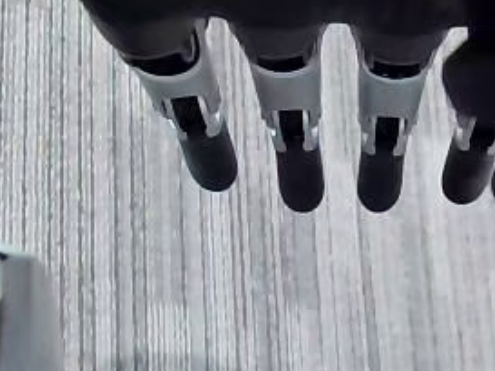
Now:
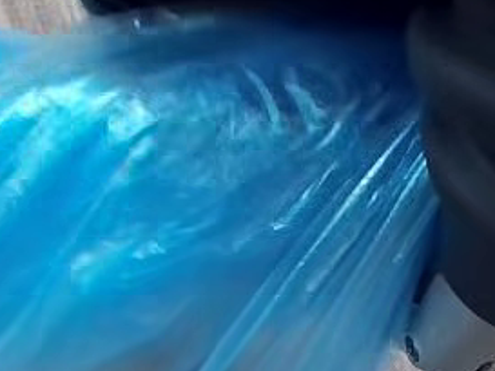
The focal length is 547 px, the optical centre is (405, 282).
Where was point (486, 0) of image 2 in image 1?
moved
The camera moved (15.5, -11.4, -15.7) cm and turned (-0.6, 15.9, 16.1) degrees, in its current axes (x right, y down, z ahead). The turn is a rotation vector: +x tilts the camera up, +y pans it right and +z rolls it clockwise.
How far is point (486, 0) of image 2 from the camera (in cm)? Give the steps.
Match in image 1: it moved, so can't triangulate
Estimated depth ≈ 5.1 cm
